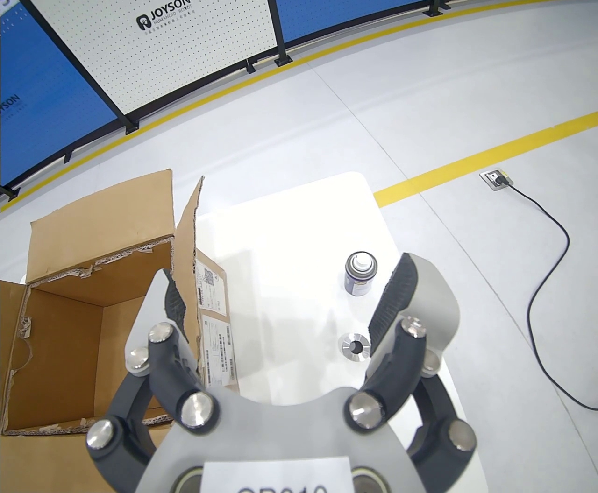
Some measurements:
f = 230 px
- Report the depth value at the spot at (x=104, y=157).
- 184.8 cm
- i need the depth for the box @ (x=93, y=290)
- 40.6 cm
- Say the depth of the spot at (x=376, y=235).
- 42.2 cm
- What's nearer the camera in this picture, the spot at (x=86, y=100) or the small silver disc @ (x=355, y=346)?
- the small silver disc @ (x=355, y=346)
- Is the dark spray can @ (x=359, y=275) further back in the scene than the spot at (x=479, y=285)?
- no
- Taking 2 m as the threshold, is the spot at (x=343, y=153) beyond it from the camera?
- no
